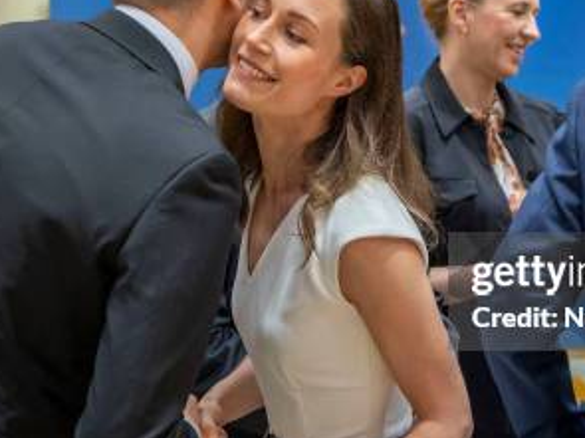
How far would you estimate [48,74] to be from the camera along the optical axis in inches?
60.0

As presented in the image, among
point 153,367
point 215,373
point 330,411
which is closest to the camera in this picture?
point 153,367

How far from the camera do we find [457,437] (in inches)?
69.6

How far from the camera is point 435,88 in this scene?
10.0ft

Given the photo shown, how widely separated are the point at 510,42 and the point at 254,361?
1457 millimetres

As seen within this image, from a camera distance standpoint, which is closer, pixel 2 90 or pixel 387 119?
pixel 2 90

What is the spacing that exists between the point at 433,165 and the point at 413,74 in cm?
335

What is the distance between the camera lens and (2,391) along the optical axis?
4.82ft

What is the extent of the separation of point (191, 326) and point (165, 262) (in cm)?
8

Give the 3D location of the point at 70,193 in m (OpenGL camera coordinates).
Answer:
(-0.24, 0.03, -1.44)

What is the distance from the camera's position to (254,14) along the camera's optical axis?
1.91m

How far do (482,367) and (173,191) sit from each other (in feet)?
5.04

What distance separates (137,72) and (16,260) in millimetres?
266

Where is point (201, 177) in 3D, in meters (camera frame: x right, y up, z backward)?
(-0.10, 0.05, -1.43)

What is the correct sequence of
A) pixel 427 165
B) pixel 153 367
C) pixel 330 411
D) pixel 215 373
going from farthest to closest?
pixel 427 165 → pixel 215 373 → pixel 330 411 → pixel 153 367

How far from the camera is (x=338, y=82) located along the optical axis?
190cm

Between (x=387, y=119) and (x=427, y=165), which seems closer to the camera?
(x=387, y=119)

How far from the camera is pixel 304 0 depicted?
188 cm

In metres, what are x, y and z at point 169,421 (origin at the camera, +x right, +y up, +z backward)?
(-0.13, -0.22, -1.46)

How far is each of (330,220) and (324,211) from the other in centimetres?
3

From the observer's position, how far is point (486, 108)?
311 cm

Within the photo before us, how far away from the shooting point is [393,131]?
6.38 ft

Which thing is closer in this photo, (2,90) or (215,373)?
(2,90)
